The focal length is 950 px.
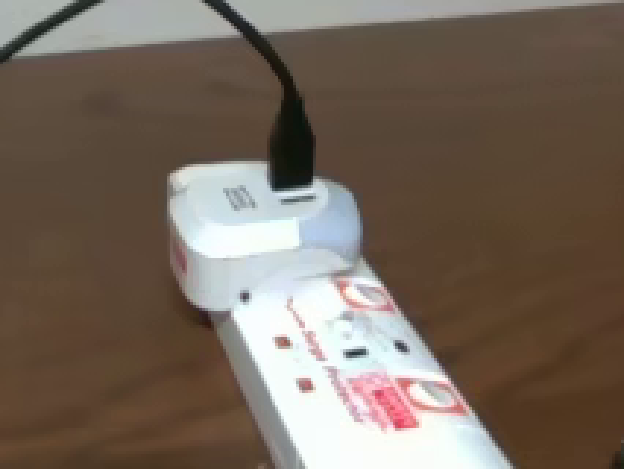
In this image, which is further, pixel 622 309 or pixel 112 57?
pixel 112 57

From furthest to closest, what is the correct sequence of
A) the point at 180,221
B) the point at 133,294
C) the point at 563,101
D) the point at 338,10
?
the point at 338,10 > the point at 563,101 > the point at 133,294 > the point at 180,221

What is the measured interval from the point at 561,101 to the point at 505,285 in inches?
7.74

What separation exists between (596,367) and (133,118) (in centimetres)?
27.2

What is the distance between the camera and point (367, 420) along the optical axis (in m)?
0.31

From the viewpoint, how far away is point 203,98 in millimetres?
554

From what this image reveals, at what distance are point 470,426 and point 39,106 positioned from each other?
0.33m

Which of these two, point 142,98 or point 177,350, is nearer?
point 177,350

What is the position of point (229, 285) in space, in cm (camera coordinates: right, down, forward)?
(-3.0, 1.8, 34.7)

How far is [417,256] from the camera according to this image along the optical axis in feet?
1.44

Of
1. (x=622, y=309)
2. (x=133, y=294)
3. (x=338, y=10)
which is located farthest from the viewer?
(x=338, y=10)

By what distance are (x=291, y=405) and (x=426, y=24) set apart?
420 millimetres

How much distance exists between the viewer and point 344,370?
1.078 feet

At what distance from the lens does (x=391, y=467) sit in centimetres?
29.5

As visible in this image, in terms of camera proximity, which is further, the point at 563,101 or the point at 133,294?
the point at 563,101

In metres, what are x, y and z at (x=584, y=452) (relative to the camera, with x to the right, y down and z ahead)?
(0.088, 0.073, 0.349)

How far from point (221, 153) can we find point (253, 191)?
5.83 inches

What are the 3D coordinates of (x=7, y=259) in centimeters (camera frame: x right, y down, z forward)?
(-13.5, 1.1, 40.7)

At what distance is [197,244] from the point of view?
0.34 m

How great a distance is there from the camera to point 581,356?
39.2 centimetres

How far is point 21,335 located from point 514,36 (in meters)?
0.42

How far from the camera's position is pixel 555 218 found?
0.48m

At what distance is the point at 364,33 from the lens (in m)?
0.66
